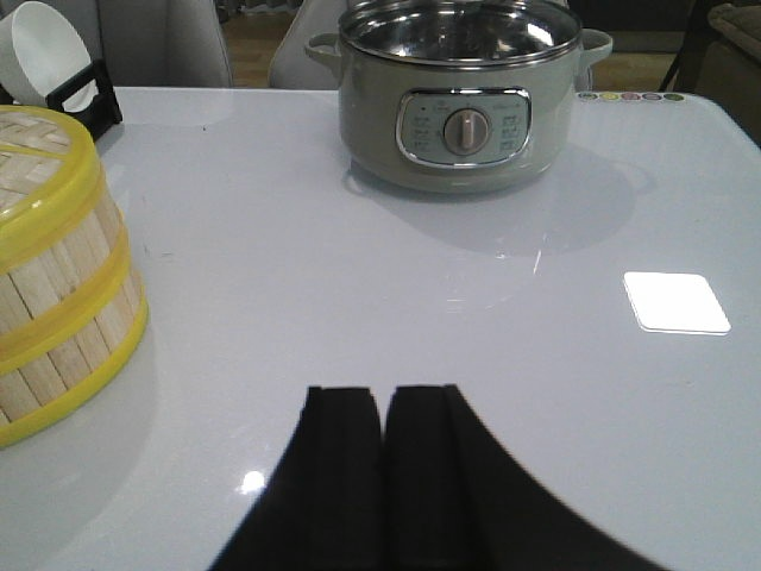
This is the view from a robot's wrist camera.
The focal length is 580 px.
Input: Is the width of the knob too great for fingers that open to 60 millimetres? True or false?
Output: false
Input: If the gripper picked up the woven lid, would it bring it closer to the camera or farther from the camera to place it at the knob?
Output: farther
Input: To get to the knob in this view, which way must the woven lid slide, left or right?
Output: right
